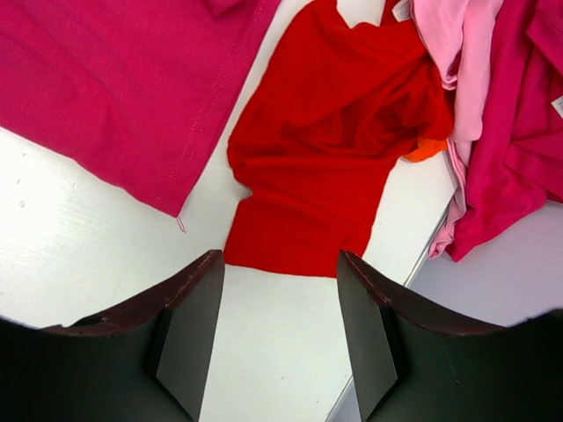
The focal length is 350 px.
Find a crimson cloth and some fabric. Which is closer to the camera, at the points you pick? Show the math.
Crimson cloth: pixel (516, 160), depth: about 39.8 cm
Fabric: pixel (345, 100), depth: about 29.6 cm
Comparison: 29.6 < 39.8
Closer to the camera: fabric
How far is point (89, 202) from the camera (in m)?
0.262
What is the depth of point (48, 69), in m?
0.231
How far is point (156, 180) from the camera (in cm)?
27.6
